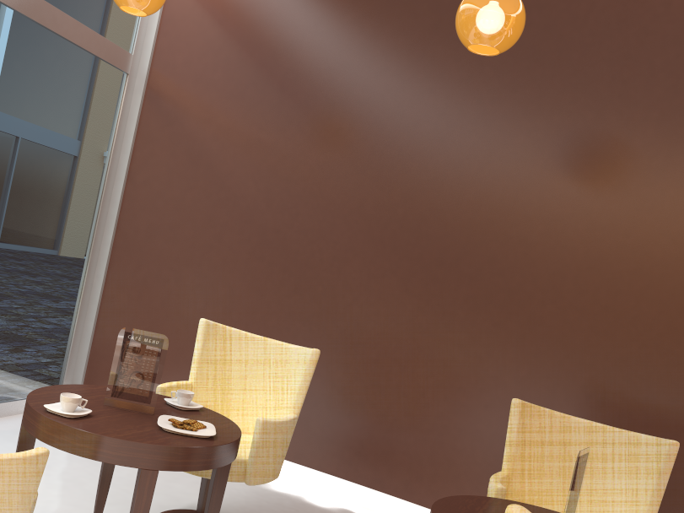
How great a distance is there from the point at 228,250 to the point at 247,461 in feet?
6.77

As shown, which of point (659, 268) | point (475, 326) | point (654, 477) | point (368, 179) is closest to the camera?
point (654, 477)

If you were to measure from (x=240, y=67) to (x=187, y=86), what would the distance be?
430mm

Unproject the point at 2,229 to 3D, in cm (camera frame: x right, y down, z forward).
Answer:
(-209, -17, 453)

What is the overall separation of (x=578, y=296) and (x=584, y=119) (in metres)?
1.05

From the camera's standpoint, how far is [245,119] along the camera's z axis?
5299mm

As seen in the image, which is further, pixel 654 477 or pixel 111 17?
pixel 111 17

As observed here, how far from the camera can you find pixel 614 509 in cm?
343

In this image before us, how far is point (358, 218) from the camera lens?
498cm

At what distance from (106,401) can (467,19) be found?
7.23 ft

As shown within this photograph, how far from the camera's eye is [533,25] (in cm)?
469

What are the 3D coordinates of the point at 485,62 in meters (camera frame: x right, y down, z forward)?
(0.90, -1.22, 4.79)

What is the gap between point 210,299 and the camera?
526 centimetres

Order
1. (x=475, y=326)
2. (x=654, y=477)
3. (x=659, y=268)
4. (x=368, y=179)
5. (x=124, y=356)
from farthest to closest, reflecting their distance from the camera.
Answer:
1. (x=368, y=179)
2. (x=475, y=326)
3. (x=659, y=268)
4. (x=654, y=477)
5. (x=124, y=356)

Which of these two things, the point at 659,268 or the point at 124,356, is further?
the point at 659,268

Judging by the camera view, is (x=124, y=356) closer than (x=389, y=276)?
Yes

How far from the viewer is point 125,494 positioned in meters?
3.96

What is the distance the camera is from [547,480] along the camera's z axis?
3566 mm

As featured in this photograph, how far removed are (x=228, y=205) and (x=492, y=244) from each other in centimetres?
186

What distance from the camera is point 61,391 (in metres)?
3.10

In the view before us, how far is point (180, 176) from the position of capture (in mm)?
5407

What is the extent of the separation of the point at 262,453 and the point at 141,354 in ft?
2.66

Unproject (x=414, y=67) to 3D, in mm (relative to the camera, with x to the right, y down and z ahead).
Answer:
(470, -1227, 4945)
